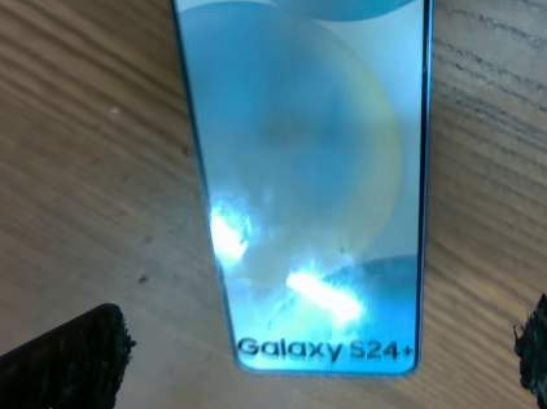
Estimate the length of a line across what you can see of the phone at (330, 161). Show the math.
True size ≈ 7.5 cm
Endpoints: (198, 161), (427, 161)
Size in the image = 427 - 198 = 229 px
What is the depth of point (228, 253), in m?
0.15
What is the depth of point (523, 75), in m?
0.13
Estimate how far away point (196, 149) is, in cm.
14.1
